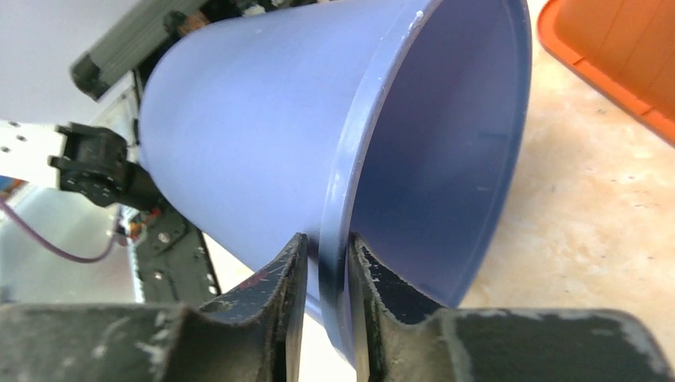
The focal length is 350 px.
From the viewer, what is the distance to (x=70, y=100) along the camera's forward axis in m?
0.66

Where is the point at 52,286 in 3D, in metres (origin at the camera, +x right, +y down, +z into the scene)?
(-0.491, 0.160, 0.586)

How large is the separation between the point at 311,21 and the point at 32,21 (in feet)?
2.10

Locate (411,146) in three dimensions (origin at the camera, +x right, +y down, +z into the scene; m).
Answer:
(0.058, -0.037, 0.268)

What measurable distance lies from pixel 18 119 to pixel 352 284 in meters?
0.81

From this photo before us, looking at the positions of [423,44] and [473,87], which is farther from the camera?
[473,87]

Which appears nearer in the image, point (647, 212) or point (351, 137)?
point (351, 137)

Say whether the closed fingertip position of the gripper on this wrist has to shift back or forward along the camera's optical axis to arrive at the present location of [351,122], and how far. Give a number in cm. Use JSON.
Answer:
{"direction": "back", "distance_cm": 3.2}

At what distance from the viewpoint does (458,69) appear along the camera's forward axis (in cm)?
23.1

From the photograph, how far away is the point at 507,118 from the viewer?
0.838ft

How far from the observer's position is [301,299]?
0.432 ft

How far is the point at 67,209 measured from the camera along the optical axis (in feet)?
2.14

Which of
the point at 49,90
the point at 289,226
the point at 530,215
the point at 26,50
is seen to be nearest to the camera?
the point at 289,226

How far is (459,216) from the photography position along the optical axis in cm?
27.9

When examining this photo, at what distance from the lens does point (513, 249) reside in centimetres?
30.3

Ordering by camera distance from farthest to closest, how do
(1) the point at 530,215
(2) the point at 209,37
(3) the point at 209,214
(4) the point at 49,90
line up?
(4) the point at 49,90
(1) the point at 530,215
(2) the point at 209,37
(3) the point at 209,214

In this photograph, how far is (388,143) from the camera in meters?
0.27

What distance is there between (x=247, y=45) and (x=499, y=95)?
6.89 inches

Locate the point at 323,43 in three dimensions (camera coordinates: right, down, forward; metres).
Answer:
(-0.006, -0.064, 0.146)

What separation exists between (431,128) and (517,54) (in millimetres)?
73

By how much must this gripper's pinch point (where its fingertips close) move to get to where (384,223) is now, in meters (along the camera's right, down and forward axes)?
(0.040, 0.003, 0.118)

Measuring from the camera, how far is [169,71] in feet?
0.78

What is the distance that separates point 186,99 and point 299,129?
10.9 cm

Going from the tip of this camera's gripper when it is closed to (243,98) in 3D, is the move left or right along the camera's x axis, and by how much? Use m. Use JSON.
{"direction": "left", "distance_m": 0.042}

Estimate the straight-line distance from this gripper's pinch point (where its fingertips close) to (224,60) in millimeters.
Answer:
121

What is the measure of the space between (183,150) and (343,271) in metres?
0.14

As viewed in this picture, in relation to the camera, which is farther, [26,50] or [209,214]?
[26,50]
